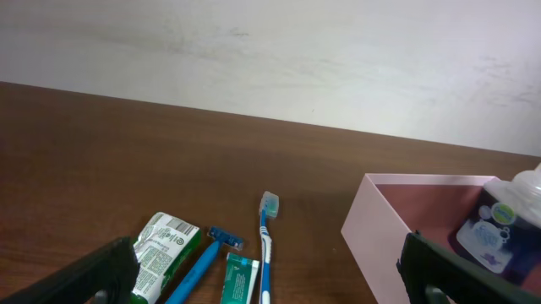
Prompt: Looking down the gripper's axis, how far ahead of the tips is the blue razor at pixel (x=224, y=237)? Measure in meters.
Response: 0.157

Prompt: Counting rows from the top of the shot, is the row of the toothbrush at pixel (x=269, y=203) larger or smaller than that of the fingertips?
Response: smaller

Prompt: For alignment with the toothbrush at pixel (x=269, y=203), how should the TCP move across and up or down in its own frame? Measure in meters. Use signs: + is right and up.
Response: -0.003, -0.144

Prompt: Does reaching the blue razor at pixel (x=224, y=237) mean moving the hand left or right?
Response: left

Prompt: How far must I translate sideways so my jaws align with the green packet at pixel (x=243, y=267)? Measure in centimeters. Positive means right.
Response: -2.8

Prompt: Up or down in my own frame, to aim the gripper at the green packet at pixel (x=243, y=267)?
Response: down

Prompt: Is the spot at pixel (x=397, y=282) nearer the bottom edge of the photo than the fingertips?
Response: yes

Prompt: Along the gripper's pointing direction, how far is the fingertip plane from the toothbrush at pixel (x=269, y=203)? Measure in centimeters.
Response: 22.0

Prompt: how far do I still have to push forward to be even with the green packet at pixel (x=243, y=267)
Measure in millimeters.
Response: 123

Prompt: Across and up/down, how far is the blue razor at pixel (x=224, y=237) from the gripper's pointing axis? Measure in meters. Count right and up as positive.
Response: -0.051, -0.143

